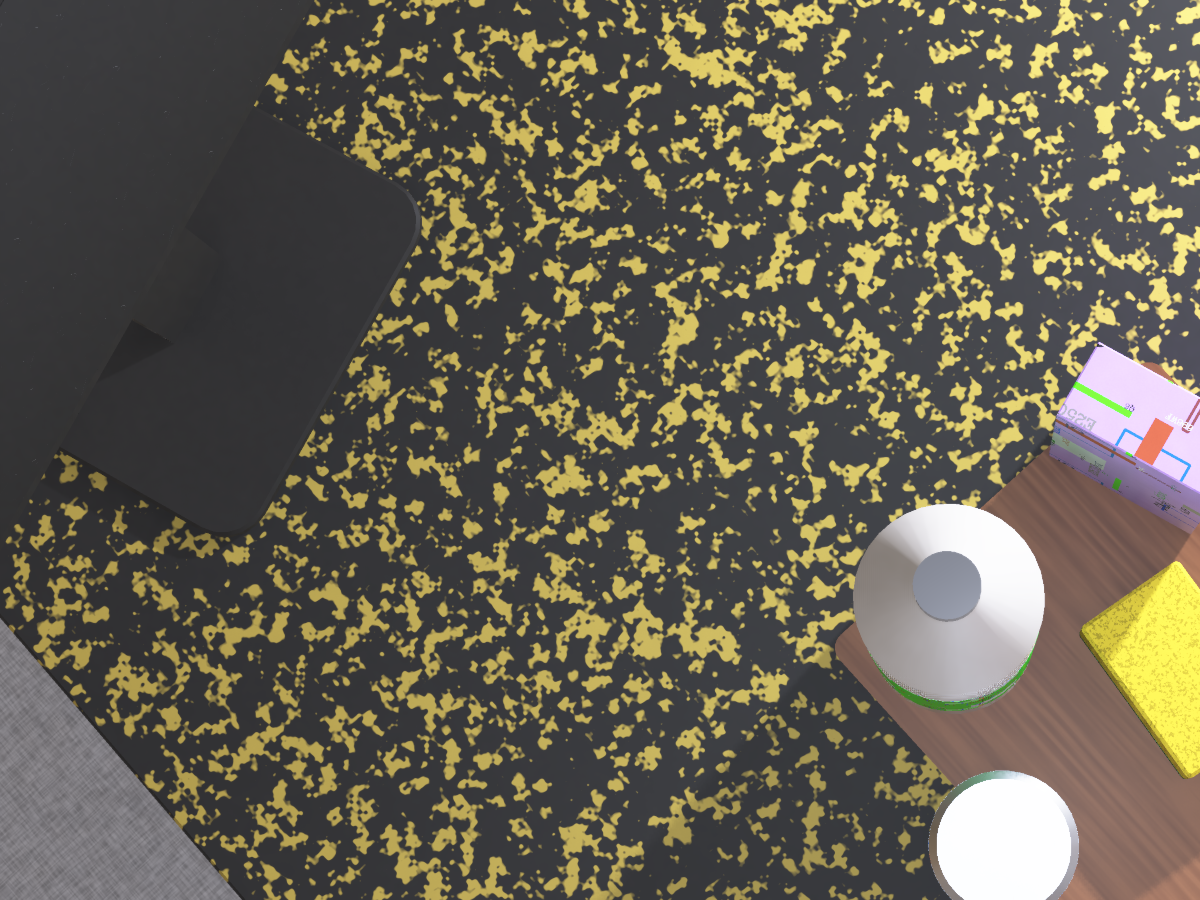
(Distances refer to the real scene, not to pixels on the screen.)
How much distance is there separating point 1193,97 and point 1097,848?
407 millimetres

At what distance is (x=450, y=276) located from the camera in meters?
1.741

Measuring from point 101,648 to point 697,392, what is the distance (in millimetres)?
357

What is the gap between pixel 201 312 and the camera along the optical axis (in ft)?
5.723

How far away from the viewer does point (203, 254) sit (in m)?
1.712

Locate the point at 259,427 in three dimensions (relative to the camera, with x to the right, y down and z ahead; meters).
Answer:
(-0.187, -0.012, 1.732)

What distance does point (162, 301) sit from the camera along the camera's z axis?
168.8 cm

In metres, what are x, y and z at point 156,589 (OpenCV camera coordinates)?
(-0.244, 0.077, 1.738)

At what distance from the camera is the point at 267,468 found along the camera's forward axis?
1.729 m

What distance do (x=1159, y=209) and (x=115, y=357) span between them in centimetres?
57.7

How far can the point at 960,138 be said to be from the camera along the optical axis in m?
1.717

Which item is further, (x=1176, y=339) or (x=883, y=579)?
(x=1176, y=339)

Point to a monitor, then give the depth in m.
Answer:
[196, 298], 1.739 m

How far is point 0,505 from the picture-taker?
1.584 metres

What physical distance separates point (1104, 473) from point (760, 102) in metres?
0.284

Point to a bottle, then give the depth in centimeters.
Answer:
[949, 607], 137.6 centimeters

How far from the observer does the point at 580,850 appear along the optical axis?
66.67 inches

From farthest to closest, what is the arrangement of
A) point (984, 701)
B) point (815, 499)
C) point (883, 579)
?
point (815, 499), point (984, 701), point (883, 579)
